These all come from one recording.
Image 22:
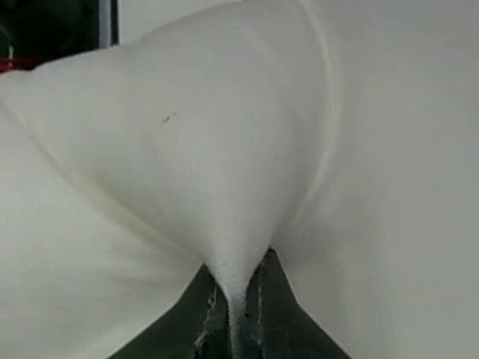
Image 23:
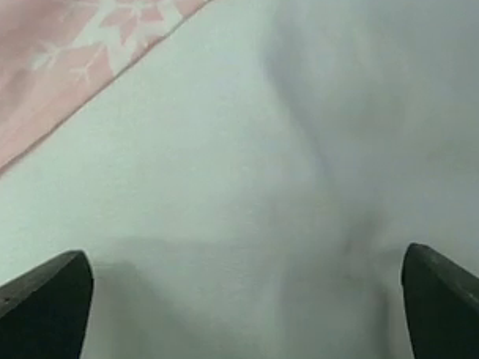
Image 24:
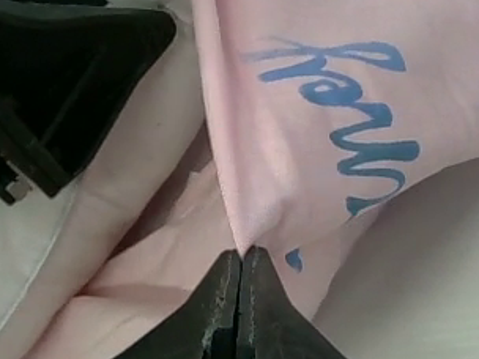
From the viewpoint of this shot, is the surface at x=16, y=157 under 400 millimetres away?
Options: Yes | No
Yes
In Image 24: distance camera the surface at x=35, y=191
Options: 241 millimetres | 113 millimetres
241 millimetres
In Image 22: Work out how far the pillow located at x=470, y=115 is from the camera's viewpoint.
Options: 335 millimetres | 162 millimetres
162 millimetres
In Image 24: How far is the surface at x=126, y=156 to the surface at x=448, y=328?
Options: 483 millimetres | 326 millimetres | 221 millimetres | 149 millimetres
149 millimetres
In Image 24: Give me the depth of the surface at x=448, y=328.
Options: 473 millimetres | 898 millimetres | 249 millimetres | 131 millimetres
249 millimetres
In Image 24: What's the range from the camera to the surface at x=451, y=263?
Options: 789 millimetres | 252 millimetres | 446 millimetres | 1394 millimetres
252 millimetres
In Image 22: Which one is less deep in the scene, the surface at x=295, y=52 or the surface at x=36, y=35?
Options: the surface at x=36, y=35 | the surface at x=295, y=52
the surface at x=295, y=52
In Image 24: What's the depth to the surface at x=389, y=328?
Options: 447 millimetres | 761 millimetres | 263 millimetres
263 millimetres
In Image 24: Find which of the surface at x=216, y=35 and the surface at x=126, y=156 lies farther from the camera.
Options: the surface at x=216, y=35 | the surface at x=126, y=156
the surface at x=126, y=156
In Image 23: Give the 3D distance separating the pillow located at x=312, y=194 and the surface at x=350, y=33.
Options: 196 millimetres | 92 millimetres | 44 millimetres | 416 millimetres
44 millimetres
